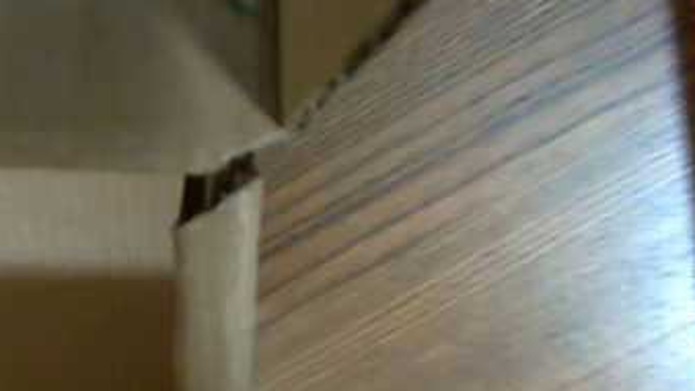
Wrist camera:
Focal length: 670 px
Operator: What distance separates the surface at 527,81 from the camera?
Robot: ~20.7 cm
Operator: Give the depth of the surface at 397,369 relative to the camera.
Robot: ~21.7 cm
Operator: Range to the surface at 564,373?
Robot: ~22.3 cm
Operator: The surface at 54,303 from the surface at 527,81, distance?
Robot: ~14.5 cm
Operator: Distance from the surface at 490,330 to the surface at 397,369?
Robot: ~3.1 cm
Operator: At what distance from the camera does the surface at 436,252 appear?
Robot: ~21.2 cm
